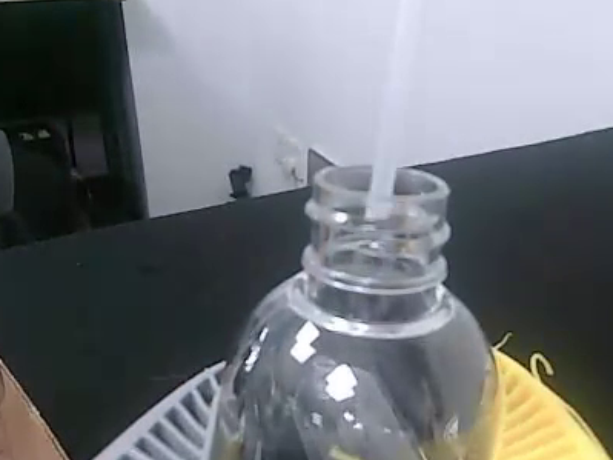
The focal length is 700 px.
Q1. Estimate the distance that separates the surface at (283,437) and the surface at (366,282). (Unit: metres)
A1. Approx. 0.025 meters.

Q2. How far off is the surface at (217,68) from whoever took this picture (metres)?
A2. Approx. 1.575 meters.

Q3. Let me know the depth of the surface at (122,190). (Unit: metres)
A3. Approx. 1.591 meters.

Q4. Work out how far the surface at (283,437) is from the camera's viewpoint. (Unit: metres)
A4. Approx. 0.098 meters.

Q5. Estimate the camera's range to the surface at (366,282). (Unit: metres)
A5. Approx. 0.097 meters.

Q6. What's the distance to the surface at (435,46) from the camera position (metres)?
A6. Approx. 0.986 meters.

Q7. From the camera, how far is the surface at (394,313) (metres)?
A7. Approx. 0.097 meters.

